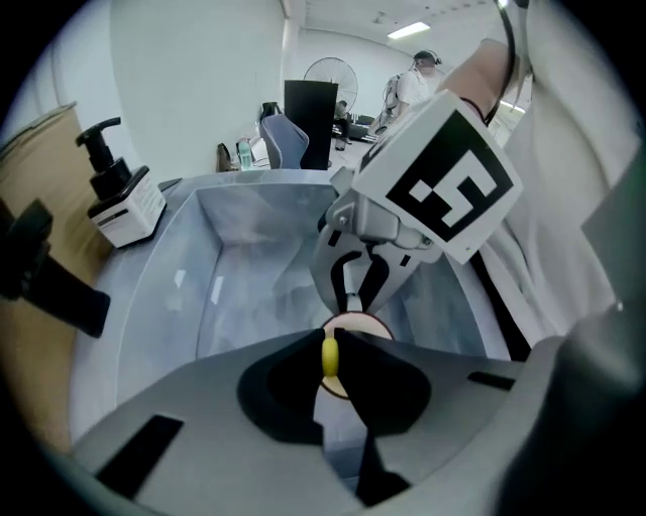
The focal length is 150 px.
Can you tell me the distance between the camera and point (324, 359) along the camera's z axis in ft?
0.286

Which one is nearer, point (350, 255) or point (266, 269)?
point (350, 255)

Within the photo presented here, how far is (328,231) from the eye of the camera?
0.120 meters

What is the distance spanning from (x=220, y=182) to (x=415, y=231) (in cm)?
26.5

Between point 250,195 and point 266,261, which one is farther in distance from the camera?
point 266,261

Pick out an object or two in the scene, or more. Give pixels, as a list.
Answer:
- white soap dispenser (122, 197)

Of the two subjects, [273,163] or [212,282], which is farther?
[273,163]

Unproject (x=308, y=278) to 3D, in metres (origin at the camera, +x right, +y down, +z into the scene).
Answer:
(-0.033, 0.039, 0.263)

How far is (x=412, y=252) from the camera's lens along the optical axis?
122 millimetres

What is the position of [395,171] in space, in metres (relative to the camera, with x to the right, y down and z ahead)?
(0.031, -0.039, 0.062)

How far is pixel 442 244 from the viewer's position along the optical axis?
8.1cm

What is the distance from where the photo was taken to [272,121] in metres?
0.629

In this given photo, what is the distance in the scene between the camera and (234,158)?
924 mm

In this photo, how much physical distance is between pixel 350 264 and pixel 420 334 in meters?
0.167

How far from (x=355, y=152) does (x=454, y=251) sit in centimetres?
341.4

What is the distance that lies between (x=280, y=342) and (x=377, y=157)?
0.108 meters

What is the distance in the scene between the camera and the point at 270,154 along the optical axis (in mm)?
669

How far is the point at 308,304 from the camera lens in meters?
0.237
